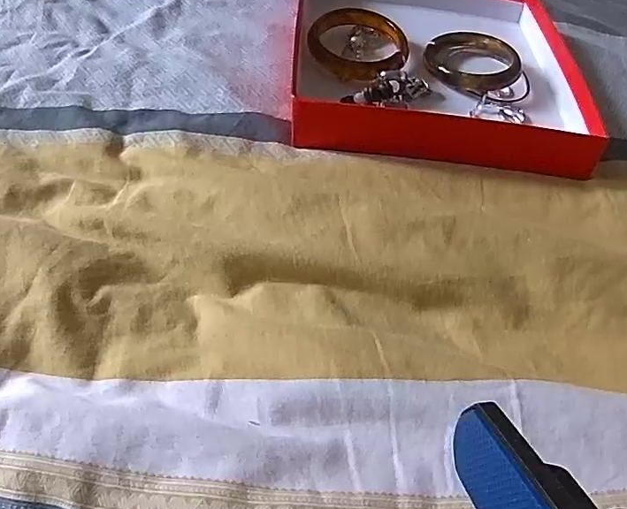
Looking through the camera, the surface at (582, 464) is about 8.0 inches away.
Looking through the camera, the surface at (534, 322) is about 10.3 inches away.
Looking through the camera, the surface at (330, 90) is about 14.0 inches away.
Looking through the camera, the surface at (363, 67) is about 14.2 inches away.
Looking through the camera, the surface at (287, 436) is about 8.2 inches away.
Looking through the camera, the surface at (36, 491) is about 7.0 inches away.
